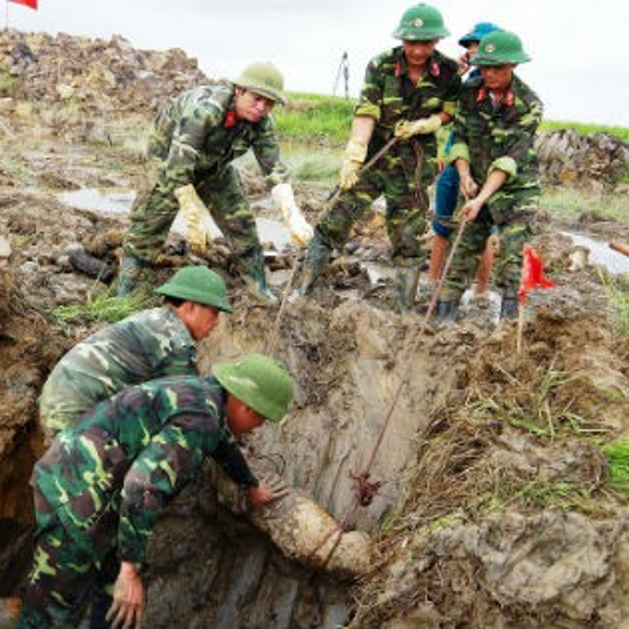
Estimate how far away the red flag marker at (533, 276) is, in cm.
304.3
